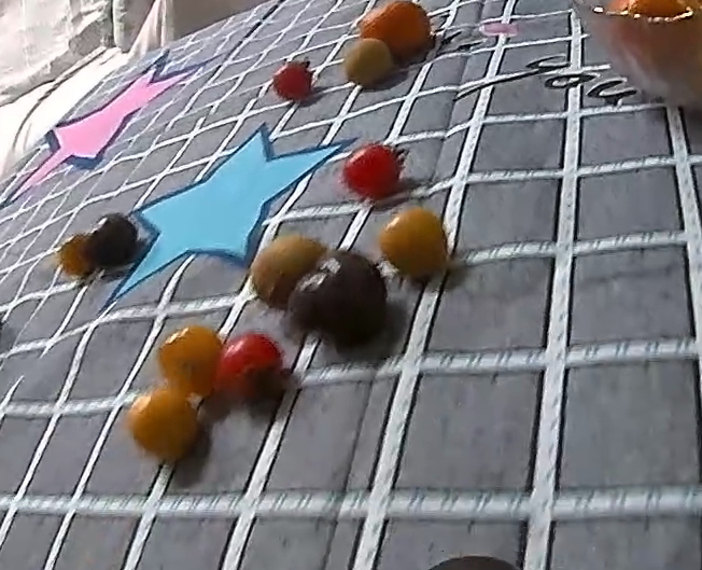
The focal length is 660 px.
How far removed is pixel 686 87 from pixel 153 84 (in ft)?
1.641

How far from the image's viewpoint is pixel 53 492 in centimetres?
21.5

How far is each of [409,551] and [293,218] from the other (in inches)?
6.30

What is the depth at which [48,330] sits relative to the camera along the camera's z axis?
0.309m

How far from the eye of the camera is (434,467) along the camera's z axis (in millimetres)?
154

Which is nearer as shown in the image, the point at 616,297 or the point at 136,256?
the point at 616,297

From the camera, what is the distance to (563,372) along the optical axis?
16.0 centimetres

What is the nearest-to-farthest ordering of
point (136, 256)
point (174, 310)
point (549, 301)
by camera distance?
point (549, 301), point (174, 310), point (136, 256)

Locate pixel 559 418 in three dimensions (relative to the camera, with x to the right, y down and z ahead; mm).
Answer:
(49, 31, 150)

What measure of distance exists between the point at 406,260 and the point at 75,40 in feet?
6.144

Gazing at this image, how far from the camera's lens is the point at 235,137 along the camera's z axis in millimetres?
375

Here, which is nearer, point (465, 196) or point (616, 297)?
point (616, 297)

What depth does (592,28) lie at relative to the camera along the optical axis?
0.747ft

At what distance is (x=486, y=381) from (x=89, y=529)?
0.134 meters

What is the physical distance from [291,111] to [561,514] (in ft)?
0.957

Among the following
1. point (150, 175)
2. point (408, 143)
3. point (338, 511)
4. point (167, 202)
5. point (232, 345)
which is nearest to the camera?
point (338, 511)

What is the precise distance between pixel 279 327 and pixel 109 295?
0.396 feet

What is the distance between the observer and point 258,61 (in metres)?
0.479

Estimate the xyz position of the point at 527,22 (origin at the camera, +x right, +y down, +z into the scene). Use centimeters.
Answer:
(9.0, -15.1, 34.4)

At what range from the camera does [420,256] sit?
0.201m

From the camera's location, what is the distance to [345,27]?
45.9cm

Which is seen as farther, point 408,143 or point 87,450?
point 408,143

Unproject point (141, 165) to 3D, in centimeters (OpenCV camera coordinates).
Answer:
(-13.7, -8.3, 41.8)
